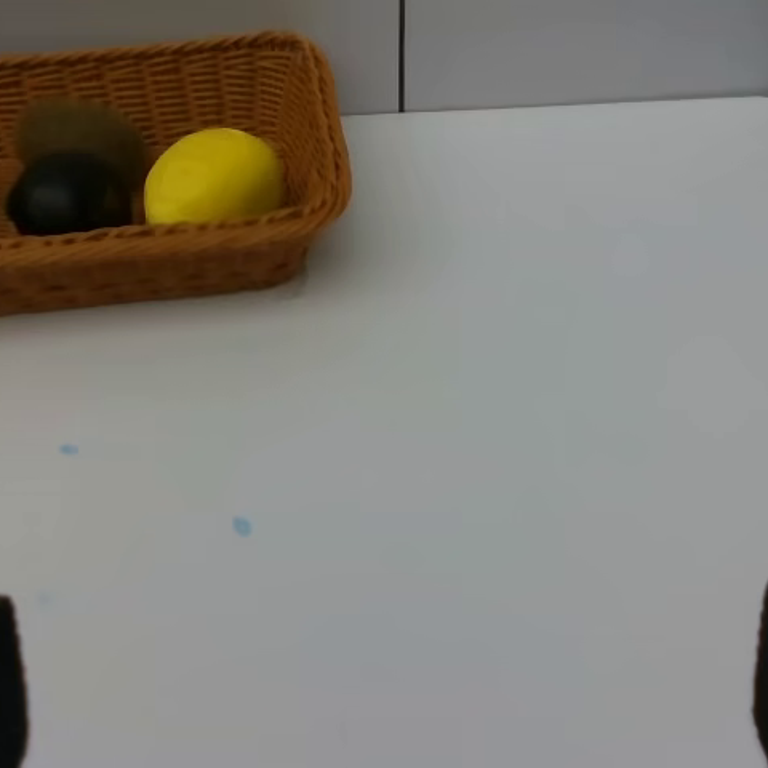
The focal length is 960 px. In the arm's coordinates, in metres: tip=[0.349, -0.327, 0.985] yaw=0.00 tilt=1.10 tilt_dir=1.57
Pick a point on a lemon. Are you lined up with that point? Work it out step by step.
Lemon: pixel (220, 175)
Spot straight below the gripper: below the picture
Error right in the picture ~ -0.079 m
Error up in the picture ~ 0.369 m
Picture right, in the arm's axes = (cos(yaw), sin(yaw)) = (cos(0.00), sin(0.00)) = (1.000, 0.000)
Picture up, in the arm's axes = (-sin(yaw), cos(yaw)) = (0.000, 1.000)
Move = error right * picture right + error up * picture up = -0.079 * (1.000, 0.000) + 0.369 * (0.000, 1.000) = (-0.079, 0.369) m
Target = tip + move = (0.349, -0.327) + (-0.079, 0.369) = (0.270, 0.042) m
Distance to move = sqrt((-0.079)**2 + 0.369**2) = 0.377 m
Lined up (within 0.02 m)? 0.377 >= 0.02, so no
